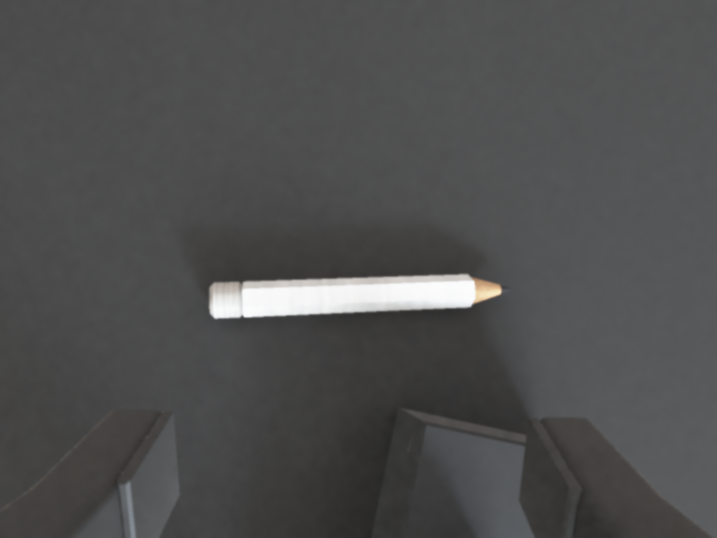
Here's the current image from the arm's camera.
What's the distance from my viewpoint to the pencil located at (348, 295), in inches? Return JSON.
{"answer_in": 5.8}
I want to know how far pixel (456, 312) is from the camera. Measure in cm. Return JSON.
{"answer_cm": 16.1}
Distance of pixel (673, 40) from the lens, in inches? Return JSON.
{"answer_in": 7.3}
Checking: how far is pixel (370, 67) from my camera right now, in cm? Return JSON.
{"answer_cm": 16.6}
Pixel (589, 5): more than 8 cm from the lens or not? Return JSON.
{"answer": true}
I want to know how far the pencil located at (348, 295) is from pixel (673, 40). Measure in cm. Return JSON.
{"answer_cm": 14.6}
